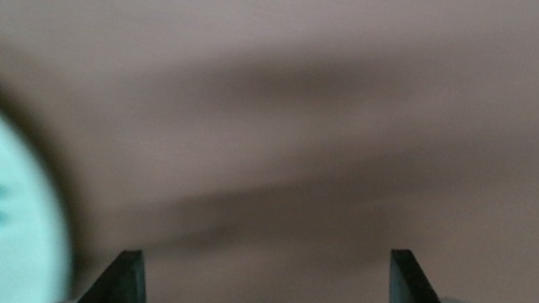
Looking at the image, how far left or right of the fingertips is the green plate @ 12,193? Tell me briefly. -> Probably 0.132 m to the left.
